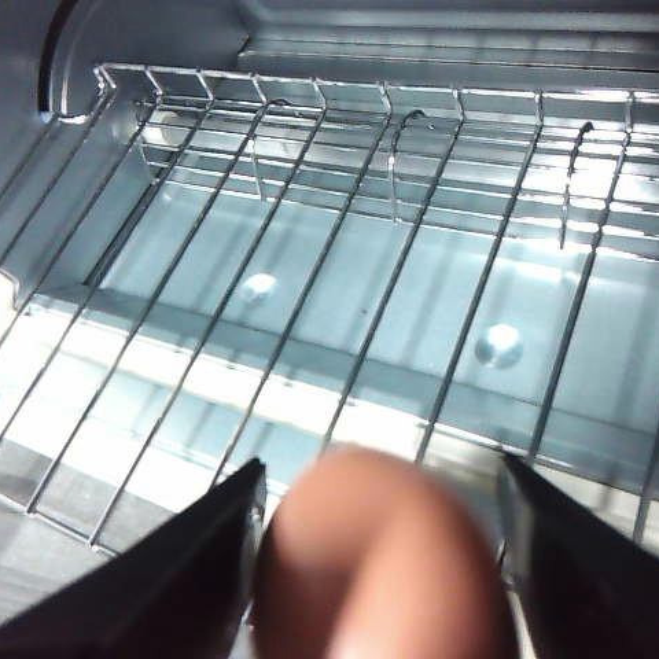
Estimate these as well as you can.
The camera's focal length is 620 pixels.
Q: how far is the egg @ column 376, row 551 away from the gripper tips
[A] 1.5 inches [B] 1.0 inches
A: [A] 1.5 inches
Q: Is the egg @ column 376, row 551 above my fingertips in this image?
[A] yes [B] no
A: [B] no
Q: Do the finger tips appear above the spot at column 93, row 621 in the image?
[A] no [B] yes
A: [B] yes
